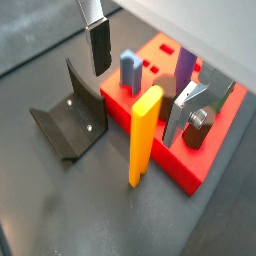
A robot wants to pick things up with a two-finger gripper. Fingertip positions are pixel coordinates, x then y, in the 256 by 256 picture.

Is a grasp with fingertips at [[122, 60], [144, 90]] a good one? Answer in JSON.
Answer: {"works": true}

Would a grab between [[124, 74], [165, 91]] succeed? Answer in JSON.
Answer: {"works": false, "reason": "finger_hits_object"}

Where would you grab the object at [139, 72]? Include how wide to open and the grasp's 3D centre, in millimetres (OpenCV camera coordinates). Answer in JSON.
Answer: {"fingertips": [[111, 67], [151, 83]], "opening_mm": 83, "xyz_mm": [11, -78, 306]}

